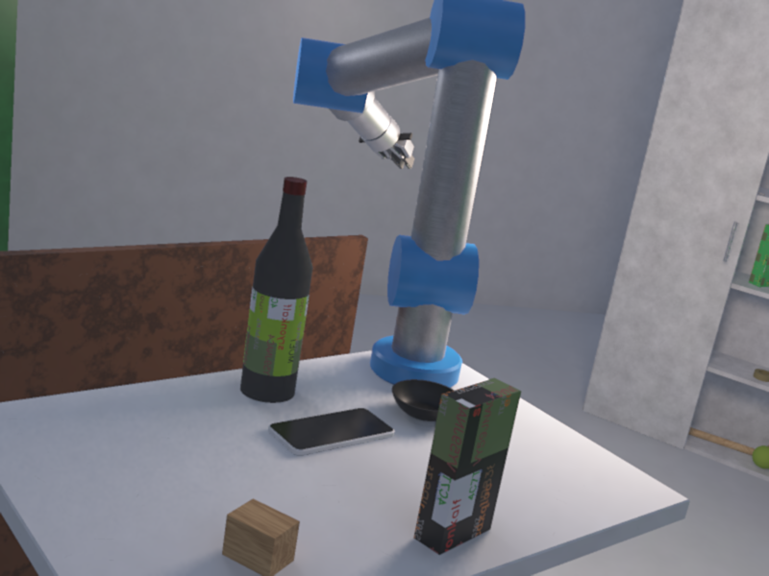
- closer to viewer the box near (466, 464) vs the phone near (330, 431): The box.
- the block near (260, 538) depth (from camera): 0.92 m.
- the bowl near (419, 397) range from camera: 1.36 m.
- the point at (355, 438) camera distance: 1.22 m.
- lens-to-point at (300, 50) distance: 1.53 m.
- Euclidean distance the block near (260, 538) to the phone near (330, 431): 0.31 m.
